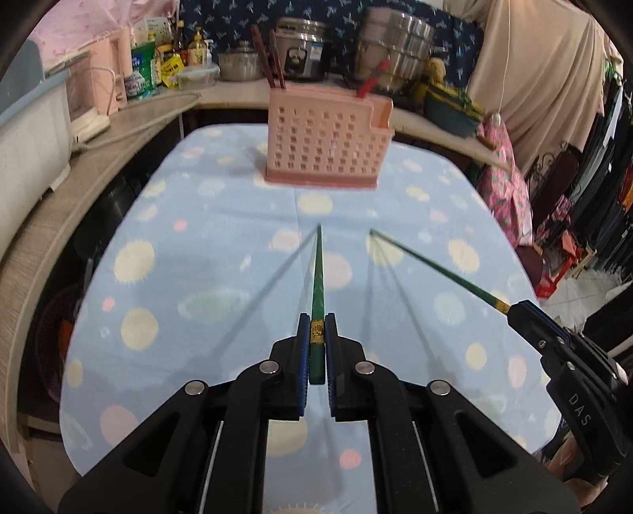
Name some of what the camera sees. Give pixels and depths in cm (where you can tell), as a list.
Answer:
- green chopstick (317, 285)
- counter (79, 166)
- pink perforated utensil holder (325, 146): 31.7 cm

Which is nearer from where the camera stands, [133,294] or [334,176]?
[133,294]

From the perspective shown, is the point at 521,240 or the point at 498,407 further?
the point at 521,240

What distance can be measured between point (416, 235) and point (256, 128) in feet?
1.36

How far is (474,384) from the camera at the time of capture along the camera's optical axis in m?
0.20

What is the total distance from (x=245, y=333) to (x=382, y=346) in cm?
13.3

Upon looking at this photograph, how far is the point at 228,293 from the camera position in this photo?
23.4 centimetres

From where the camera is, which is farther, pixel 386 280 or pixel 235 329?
pixel 386 280

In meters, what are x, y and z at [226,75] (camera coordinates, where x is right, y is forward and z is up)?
(-0.316, 0.630, 0.629)

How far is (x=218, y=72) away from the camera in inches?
22.60

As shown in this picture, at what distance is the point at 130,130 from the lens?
0.31 meters

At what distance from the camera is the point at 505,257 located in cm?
34.4

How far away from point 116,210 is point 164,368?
1.459ft

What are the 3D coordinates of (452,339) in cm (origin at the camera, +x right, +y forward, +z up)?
(15.5, 23.7, -9.5)

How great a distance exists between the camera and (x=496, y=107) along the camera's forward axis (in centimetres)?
79.2

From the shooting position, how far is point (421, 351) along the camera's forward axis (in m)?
0.23

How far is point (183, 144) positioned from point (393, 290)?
1.559 ft

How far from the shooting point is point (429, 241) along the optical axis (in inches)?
12.94
